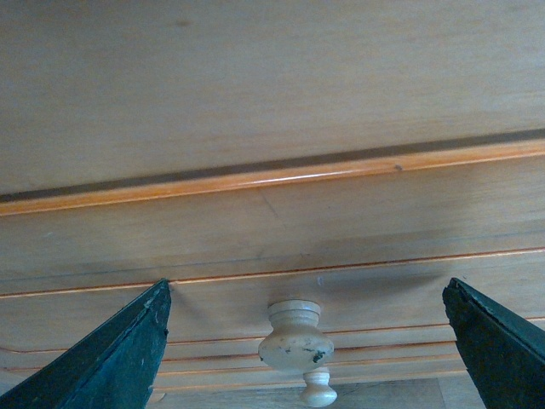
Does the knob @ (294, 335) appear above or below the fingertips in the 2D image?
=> below
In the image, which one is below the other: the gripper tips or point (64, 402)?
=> point (64, 402)
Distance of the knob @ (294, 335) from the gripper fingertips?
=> approx 17 mm
